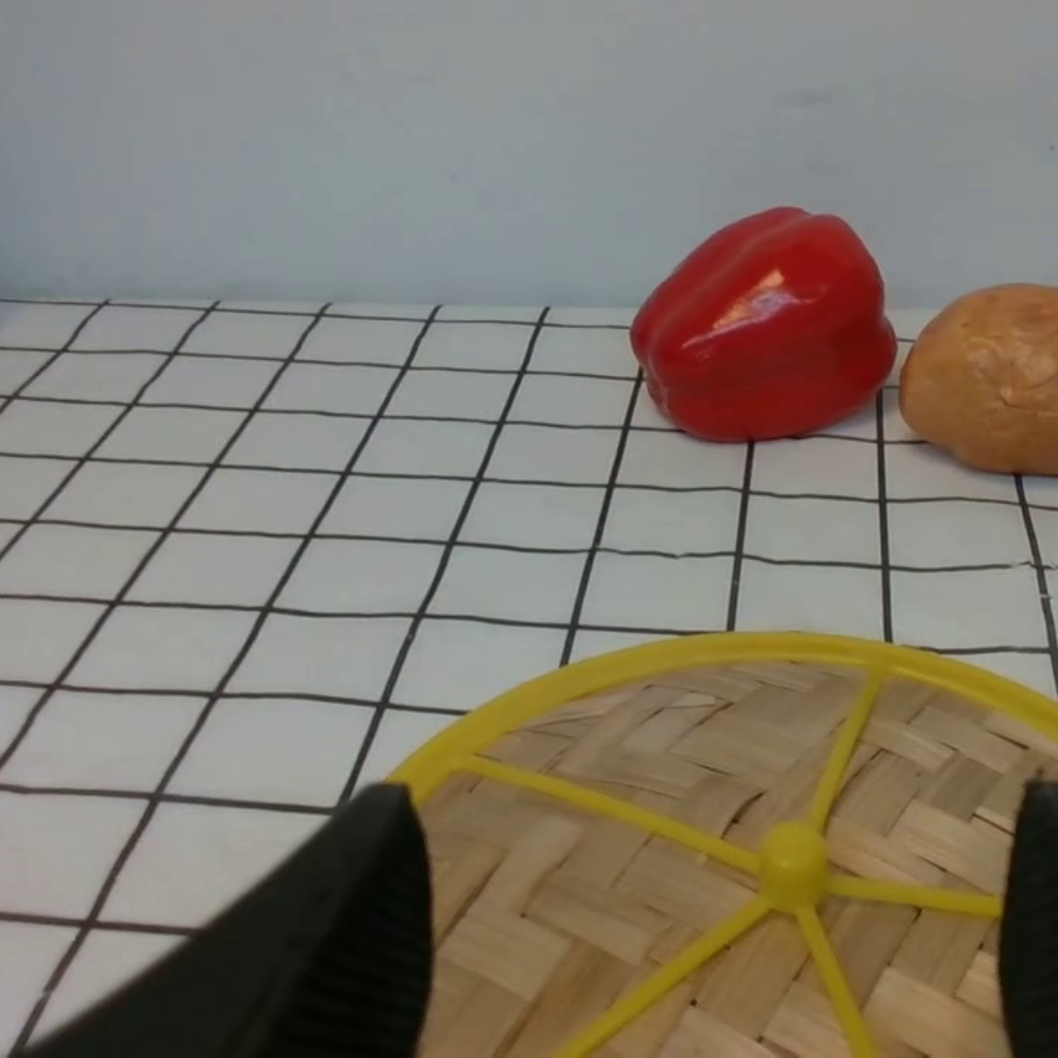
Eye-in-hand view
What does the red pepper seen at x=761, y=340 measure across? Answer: Around 8.9 centimeters, I'd say.
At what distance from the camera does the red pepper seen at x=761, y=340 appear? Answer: I'd estimate 45.5 centimeters.
